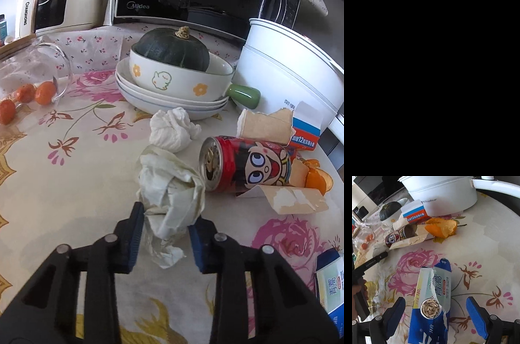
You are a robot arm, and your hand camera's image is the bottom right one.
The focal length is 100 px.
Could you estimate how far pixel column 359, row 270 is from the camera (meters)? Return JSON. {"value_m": 0.176}
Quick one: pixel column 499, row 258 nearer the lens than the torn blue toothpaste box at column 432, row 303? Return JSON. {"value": false}
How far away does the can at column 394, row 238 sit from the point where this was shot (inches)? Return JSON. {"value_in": 10.4}
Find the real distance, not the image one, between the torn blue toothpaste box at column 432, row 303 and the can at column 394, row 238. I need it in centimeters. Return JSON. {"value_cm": 22.2}
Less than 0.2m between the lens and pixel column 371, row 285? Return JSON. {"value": false}
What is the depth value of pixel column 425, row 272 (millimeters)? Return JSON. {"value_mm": 154}
